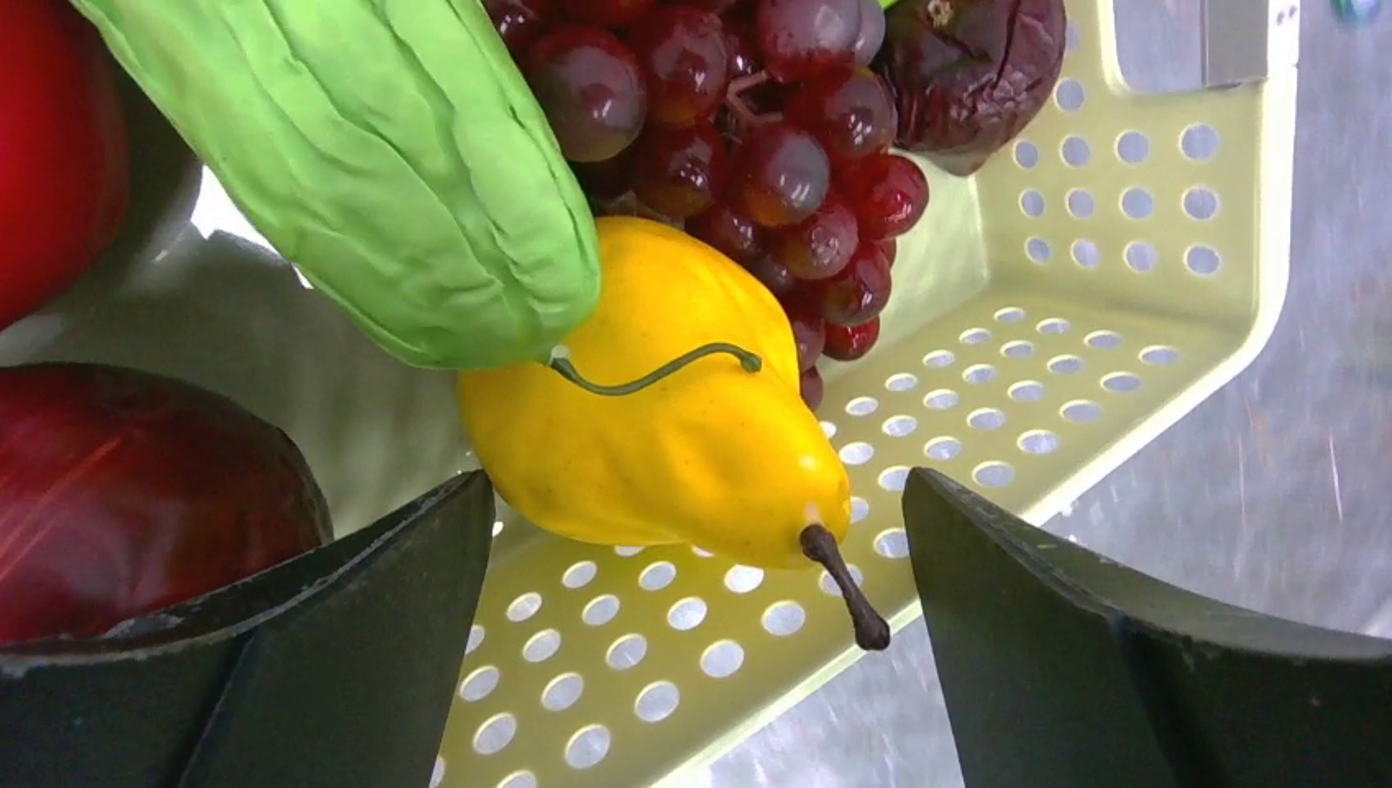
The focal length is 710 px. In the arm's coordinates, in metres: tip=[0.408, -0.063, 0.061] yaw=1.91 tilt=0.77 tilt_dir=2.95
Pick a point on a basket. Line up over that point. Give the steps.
Basket: pixel (1089, 270)
Spot straight below the gripper: (698, 484)
Offset right in the picture: about 0.133 m
Offset up in the picture: about 0.039 m
Picture right, in the arm's axes = (cos(yaw), sin(yaw)) = (cos(1.91), sin(1.91)) = (-0.333, 0.943)
Picture up, in the arm's axes = (-sin(yaw), cos(yaw)) = (-0.943, -0.333)
Move = offset right * picture right + offset up * picture up = 0.133 * (-0.333, 0.943) + 0.039 * (-0.943, -0.333) = (-0.081, 0.112) m
Target = tip + move = (0.408, -0.063) + (-0.081, 0.112) = (0.327, 0.049) m
Length of the move = sqrt((-0.081)^2 + 0.112^2) = 0.138 m
Lined up before the move (within 0.02 m)? 0.138 >= 0.02, so no
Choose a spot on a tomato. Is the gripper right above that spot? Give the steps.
Tomato: pixel (89, 192)
Spot straight below the gripper: (698, 484)
Offset right in the picture: about -0.096 m
Offset up in the picture: about 0.058 m
Picture right, in the arm's axes = (cos(yaw), sin(yaw)) = (cos(1.91), sin(1.91)) = (-0.333, 0.943)
Picture up, in the arm's axes = (-sin(yaw), cos(yaw)) = (-0.943, -0.333)
Move = offset right * picture right + offset up * picture up = -0.096 * (-0.333, 0.943) + 0.058 * (-0.943, -0.333) = (-0.023, -0.110) m
Target = tip + move = (0.408, -0.063) + (-0.023, -0.110) = (0.385, -0.173) m
Length of the move = sqrt((-0.023)^2 + (-0.110)^2) = 0.112 m
Lined up (within 0.02 m)? 0.112 >= 0.02, so no
